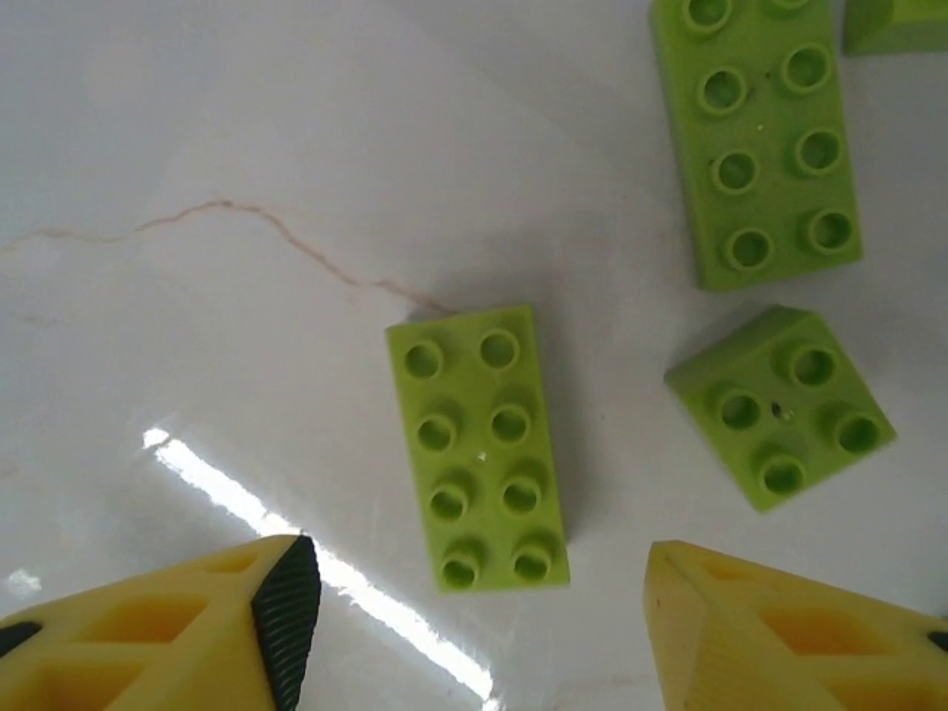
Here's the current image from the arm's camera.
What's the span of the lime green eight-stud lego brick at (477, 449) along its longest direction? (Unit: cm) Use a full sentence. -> The longest measurement of the lime green eight-stud lego brick at (477, 449) is around 6.3 cm.
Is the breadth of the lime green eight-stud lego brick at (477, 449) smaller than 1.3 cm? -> No
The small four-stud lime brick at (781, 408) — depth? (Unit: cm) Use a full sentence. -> Seen from the camera, the small four-stud lime brick at (781, 408) lies at a depth of 12.1 cm.
